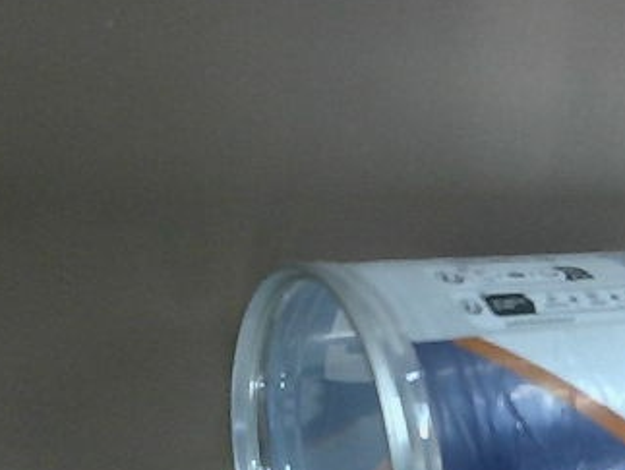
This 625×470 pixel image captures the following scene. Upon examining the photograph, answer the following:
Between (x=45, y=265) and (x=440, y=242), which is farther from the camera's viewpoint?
(x=440, y=242)

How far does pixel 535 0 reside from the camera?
0.703 feet

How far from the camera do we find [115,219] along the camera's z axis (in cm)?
18.6

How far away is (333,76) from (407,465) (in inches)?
3.63

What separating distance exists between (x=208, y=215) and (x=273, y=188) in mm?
15

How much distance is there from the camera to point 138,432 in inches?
7.75

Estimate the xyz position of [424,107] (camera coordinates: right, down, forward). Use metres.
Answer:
(0.026, -0.029, 0.208)

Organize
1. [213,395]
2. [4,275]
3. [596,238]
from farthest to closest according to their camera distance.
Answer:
1. [596,238]
2. [213,395]
3. [4,275]

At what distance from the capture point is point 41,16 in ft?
0.568

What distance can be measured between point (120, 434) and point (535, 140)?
12.0 cm

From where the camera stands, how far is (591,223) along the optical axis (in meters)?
0.236

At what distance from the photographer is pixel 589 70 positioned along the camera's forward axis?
0.737ft

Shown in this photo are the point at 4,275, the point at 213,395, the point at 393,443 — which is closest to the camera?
the point at 393,443

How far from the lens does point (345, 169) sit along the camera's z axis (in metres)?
0.204

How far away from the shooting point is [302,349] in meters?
0.189

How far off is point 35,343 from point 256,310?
0.045m

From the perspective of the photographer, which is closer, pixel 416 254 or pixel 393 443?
pixel 393 443

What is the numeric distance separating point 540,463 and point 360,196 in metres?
0.081

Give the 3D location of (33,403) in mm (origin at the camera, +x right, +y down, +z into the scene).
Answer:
(-56, 34, 187)

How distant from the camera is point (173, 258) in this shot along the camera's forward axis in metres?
0.192

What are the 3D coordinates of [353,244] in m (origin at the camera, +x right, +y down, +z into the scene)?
(0.009, 0.002, 0.209)

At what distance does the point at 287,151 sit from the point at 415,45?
0.038m

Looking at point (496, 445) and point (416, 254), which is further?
point (416, 254)
